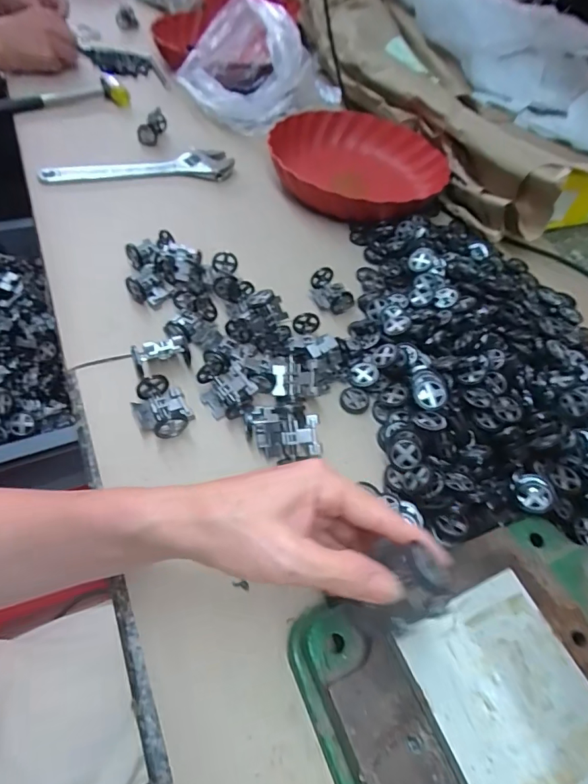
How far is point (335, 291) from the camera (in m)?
0.481
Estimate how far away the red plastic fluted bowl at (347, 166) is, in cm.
64.4
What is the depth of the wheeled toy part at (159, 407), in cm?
37.8
